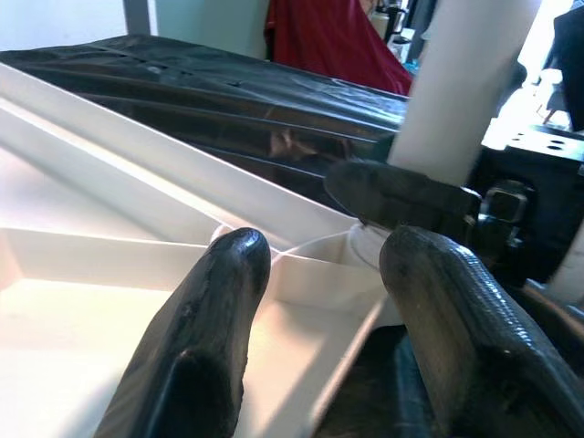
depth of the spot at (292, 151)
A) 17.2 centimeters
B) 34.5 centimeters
B) 34.5 centimeters

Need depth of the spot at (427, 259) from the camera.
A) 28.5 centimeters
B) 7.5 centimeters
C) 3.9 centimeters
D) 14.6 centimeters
B) 7.5 centimeters

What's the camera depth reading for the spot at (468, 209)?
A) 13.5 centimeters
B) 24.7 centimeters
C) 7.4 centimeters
A) 13.5 centimeters

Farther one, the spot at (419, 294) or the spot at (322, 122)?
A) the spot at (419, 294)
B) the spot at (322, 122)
B) the spot at (322, 122)

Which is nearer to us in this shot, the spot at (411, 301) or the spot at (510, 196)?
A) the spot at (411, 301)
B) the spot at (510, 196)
A) the spot at (411, 301)

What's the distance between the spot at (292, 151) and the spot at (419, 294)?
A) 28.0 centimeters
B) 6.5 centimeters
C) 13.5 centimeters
A) 28.0 centimeters

